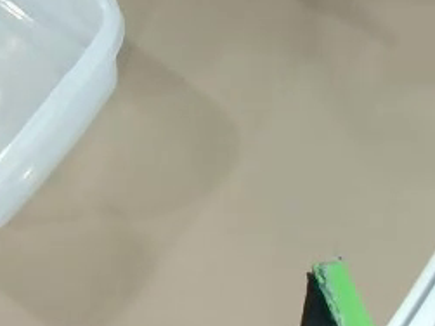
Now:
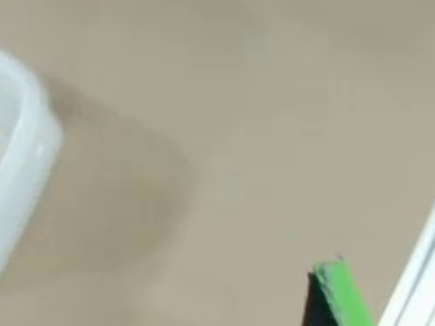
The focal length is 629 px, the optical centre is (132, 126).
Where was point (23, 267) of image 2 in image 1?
[49, 203]
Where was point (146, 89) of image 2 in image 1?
[204, 57]
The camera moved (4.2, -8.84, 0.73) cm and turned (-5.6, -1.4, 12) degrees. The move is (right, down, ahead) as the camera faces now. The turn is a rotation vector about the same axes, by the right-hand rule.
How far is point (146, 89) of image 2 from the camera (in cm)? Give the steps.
Match in image 1: (204, 57)
Lens distortion: small
Corrected for the turn = (204, 57) rotated by (5.6, 1.4, -12) degrees = (198, -21)
Parallax in y = -21 - 89 = -110 px
Pixels from centre = -21 - 126 = -147 px
Depth = (focal length × move down - pixels from centre × move ahead) / parallax = (629 × (-8.84) - (-147) × 0.73) / (-110) = (-5560.36 - (-107.31)) / (-110) = -5453.05 / (-110) = 49.6 cm
